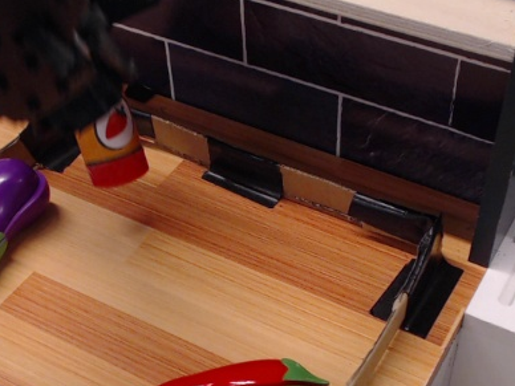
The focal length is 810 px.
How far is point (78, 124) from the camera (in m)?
0.33
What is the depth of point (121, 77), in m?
0.33
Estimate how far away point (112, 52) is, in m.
0.32
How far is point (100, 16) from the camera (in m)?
0.39
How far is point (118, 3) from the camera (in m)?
0.39
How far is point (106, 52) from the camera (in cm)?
30.7
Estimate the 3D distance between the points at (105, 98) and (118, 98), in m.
0.005
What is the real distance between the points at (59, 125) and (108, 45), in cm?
3.8
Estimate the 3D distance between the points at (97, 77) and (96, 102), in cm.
1.0
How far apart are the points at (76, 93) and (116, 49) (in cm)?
2.6
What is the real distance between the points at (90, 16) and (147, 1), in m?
0.07
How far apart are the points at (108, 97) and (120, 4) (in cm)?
8.4
